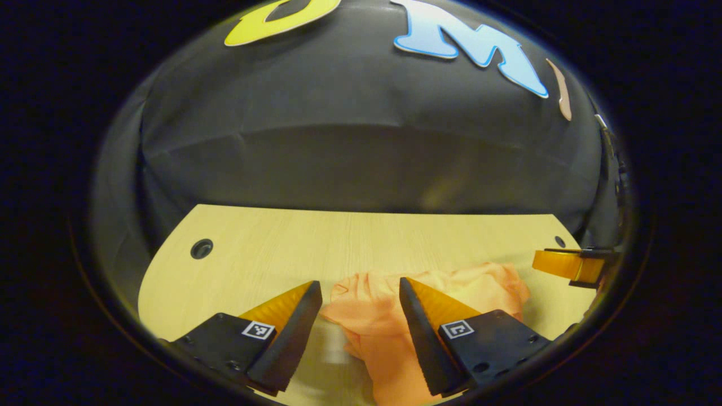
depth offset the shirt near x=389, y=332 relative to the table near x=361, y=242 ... -16.2 cm
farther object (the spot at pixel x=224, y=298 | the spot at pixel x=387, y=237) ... The spot at pixel x=387, y=237
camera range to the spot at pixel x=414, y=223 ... 37.3 cm
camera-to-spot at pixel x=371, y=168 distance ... 30.4 cm
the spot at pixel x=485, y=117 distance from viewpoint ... 23.9 cm
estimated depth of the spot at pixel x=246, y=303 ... 20.1 cm
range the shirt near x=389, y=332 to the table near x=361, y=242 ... 19.6 cm
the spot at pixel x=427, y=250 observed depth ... 32.3 cm
